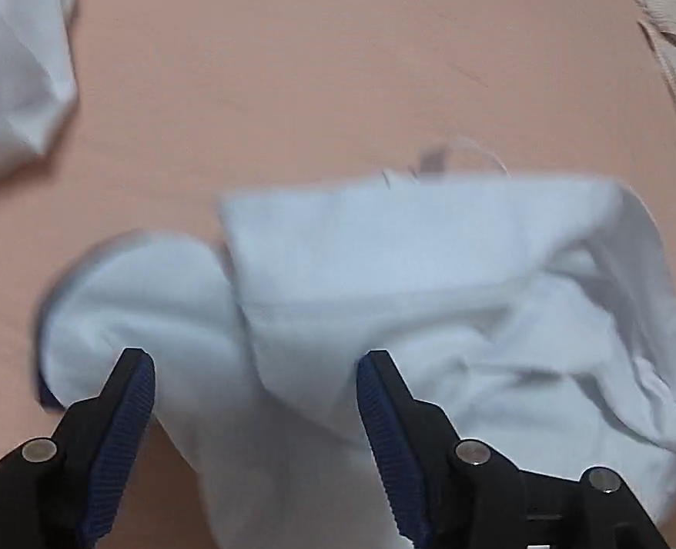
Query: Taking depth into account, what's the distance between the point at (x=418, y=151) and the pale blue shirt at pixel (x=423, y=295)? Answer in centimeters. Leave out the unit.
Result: 11.8
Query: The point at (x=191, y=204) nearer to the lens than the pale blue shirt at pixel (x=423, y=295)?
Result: no
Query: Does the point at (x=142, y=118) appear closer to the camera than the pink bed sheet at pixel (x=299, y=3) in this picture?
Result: yes
